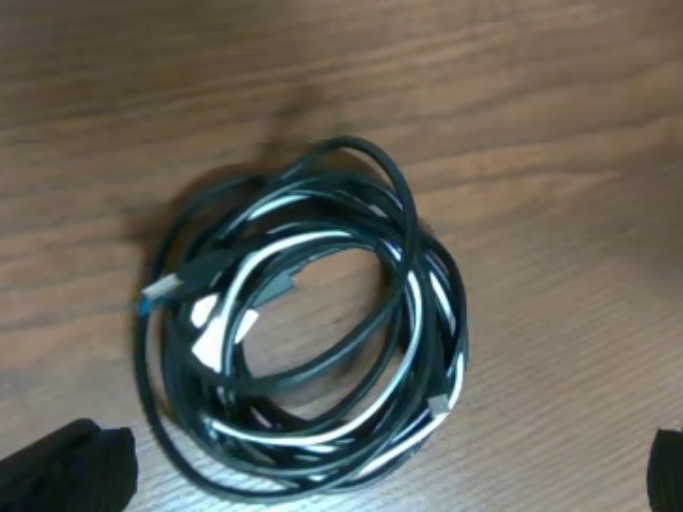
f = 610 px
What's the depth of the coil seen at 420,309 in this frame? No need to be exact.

About 0.24 m.

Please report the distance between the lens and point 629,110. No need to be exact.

About 0.30 m.

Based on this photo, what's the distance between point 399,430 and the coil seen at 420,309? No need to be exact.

About 0.05 m.

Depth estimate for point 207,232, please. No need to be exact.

About 0.23 m.

